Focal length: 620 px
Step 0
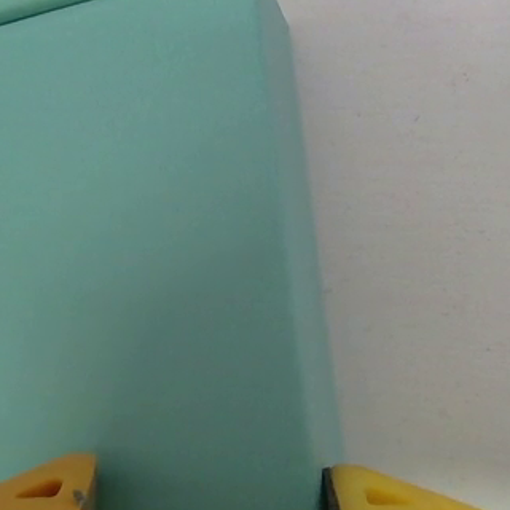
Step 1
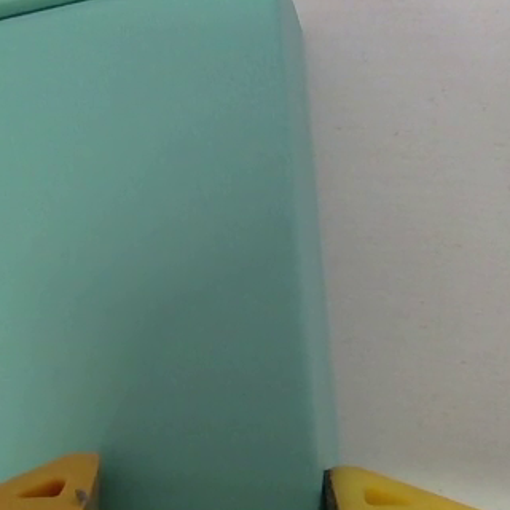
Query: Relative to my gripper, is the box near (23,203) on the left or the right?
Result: Left for the box near (23,203).
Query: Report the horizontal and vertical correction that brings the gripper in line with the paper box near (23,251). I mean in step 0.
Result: Translate 3.1 cm left and 3.3 cm up.
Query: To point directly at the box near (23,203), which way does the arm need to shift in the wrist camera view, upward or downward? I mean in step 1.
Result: Shift up, then it points at the box near (23,203).
